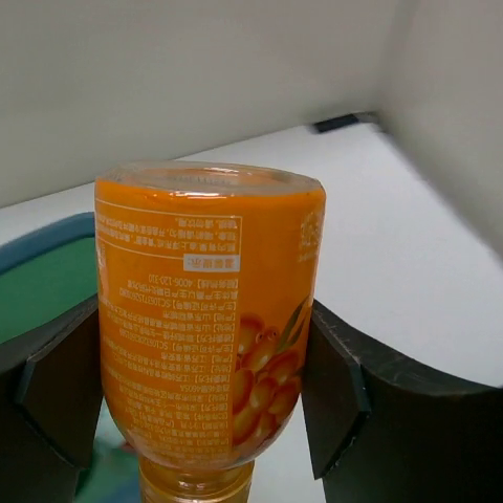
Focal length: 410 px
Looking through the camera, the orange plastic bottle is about 9.8 cm away.
